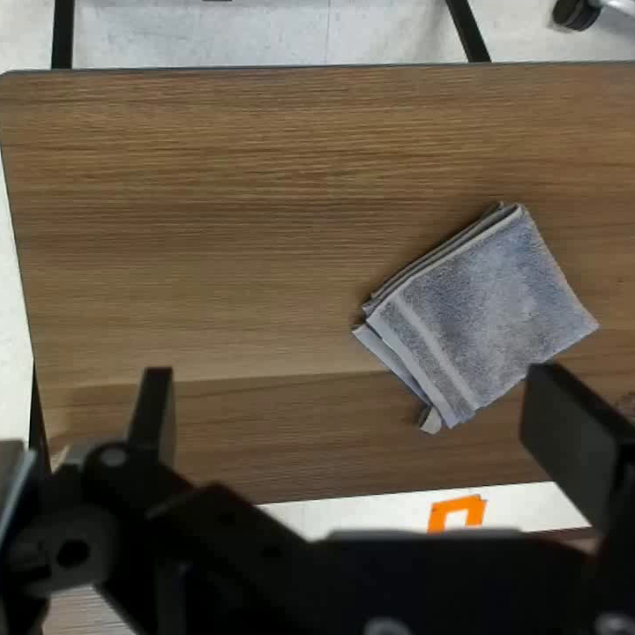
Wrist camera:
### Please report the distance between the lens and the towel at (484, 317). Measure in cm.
~63.6 cm.

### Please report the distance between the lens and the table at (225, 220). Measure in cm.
~56.9 cm.

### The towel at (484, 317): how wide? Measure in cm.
~18.6 cm.

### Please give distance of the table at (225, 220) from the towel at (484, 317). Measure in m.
~0.275 m.

